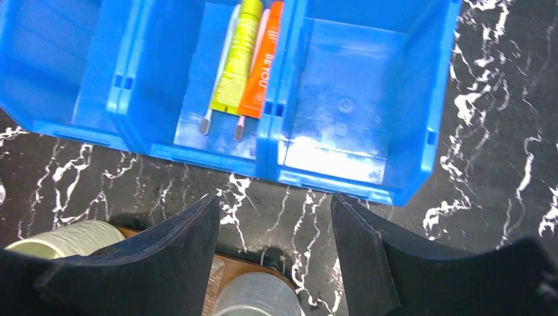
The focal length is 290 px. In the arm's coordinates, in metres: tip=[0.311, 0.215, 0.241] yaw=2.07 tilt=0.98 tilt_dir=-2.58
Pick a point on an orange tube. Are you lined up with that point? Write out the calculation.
Orange tube: at (253, 100)
Where the gripper would land if lowered straight down: (288, 192)
Offset right in the picture ≈ -0.042 m
Offset up in the picture ≈ 0.117 m
Picture right, in the arm's axes = (cos(yaw), sin(yaw)) = (cos(2.07), sin(2.07)) = (-0.479, 0.878)
Picture up, in the arm's axes = (-sin(yaw), cos(yaw)) = (-0.878, -0.479)
Move = offset right × picture right + offset up × picture up = -0.042 × (-0.479, 0.878) + 0.117 × (-0.878, -0.479) = (-0.083, -0.093) m
Goal = tip + move = (0.311, 0.215) + (-0.083, -0.093) = (0.228, 0.122) m
Length of the move = √((-0.083)² + (-0.093)²) = 0.125 m
Lined up (within 0.02 m)? 0.125 ≥ 0.02, so no
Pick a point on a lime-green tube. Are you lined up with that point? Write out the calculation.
Lime-green tube: at (226, 101)
Where the gripper would land if lowered straight down: (288, 192)
Offset right in the picture ≈ -0.078 m
Offset up in the picture ≈ 0.118 m
Picture right, in the arm's axes = (cos(yaw), sin(yaw)) = (cos(2.07), sin(2.07)) = (-0.479, 0.878)
Picture up, in the arm's axes = (-sin(yaw), cos(yaw)) = (-0.878, -0.479)
Move = offset right × picture right + offset up × picture up = -0.078 × (-0.479, 0.878) + 0.118 × (-0.878, -0.479) = (-0.066, -0.125) m
Goal = tip + move = (0.311, 0.215) + (-0.066, -0.125) = (0.245, 0.090) m
Length of the move = √((-0.066)² + (-0.125)²) = 0.141 m
Lined up (within 0.02 m)? 0.141 ≥ 0.02, so no
